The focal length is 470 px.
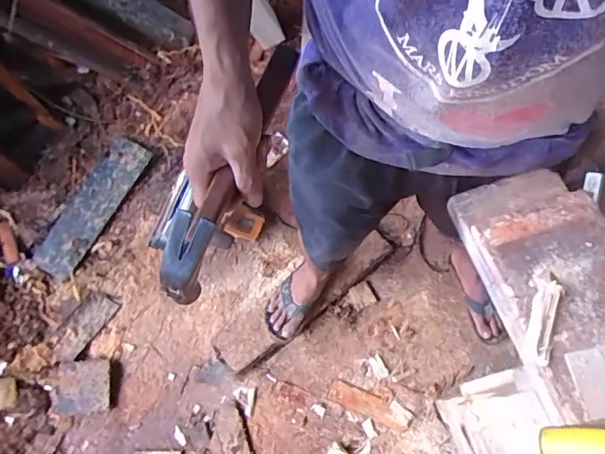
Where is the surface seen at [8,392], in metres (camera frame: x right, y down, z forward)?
(-0.715, 0.404, 1.168)

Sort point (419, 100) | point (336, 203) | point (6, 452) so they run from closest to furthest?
point (419, 100)
point (336, 203)
point (6, 452)

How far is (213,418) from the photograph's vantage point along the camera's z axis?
114.3 centimetres

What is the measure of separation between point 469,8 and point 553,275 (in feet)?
0.865

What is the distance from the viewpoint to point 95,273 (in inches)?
50.23

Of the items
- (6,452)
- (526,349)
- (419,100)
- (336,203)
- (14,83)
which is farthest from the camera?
(14,83)

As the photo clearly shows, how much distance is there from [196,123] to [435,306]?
3.290 ft

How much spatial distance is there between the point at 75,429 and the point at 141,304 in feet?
1.108

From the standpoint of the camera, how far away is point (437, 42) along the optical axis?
0.987ft

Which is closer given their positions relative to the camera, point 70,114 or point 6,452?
point 6,452

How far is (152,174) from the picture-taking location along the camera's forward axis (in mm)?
1312

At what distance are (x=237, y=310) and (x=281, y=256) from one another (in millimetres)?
185

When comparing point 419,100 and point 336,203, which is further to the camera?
point 336,203

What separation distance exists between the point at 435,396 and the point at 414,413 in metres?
0.065

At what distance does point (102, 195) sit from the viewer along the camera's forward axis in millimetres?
1285

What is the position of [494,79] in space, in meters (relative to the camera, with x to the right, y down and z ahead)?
(0.123, -0.094, 0.294)

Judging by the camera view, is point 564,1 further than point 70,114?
No

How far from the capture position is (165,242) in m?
1.217

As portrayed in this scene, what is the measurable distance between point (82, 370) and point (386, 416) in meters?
0.761

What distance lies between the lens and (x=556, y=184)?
0.468m

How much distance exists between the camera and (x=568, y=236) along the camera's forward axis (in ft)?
1.419

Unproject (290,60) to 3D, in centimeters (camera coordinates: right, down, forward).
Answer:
(-3.5, -50.7, 143.5)

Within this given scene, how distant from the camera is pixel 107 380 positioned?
1172 mm
